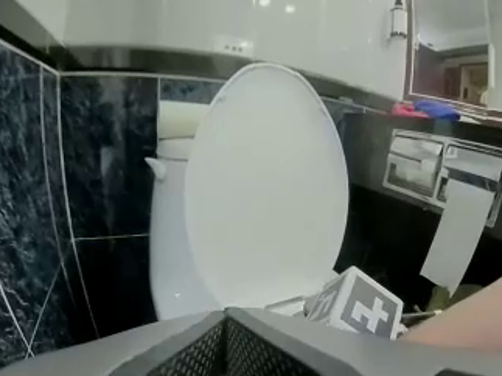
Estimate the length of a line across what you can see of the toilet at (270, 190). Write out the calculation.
Physical size ≈ 40.1 cm
Endpoints: (155, 193), (348, 188)
Size in the image = sqrt((348 - 155)^2 + (193 - 188)^2) = 193 px
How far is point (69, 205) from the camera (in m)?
0.519
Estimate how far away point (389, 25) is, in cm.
66.5
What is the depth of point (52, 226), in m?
0.408
